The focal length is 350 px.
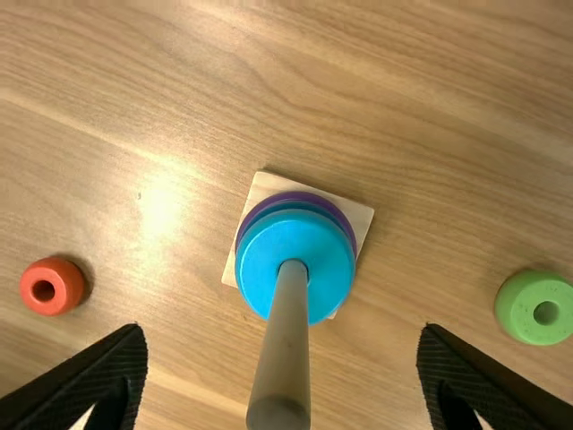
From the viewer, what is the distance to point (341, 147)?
0.244 metres

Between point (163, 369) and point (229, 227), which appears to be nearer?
point (229, 227)

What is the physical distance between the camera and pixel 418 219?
249 mm

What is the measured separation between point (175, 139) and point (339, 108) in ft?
0.386

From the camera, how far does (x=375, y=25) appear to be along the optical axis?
230 mm

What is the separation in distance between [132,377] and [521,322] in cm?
25.5

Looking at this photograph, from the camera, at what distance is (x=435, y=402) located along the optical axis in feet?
0.274

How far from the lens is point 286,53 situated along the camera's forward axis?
0.236 meters

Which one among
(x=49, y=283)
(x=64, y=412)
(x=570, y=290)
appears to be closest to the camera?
(x=64, y=412)

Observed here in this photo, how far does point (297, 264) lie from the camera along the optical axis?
17.2 centimetres

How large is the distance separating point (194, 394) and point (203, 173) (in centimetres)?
17.9

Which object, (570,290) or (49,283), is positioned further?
(49,283)

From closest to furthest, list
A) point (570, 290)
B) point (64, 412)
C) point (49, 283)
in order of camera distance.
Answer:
point (64, 412)
point (570, 290)
point (49, 283)

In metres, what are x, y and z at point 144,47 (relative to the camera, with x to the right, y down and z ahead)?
(-0.095, -0.117, 0.240)

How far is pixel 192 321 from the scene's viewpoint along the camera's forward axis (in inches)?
10.62

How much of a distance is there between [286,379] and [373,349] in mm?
203

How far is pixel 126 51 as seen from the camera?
241 millimetres

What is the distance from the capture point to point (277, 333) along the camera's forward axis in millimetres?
108

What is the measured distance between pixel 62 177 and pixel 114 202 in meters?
0.043

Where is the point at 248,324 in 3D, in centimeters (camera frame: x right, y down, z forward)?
(-2.5, 8.4, 26.8)

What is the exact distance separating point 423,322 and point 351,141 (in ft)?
0.478

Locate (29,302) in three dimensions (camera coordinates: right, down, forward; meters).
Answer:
(-0.184, 0.063, 0.252)

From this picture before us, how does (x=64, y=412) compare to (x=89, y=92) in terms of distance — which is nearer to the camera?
(x=64, y=412)
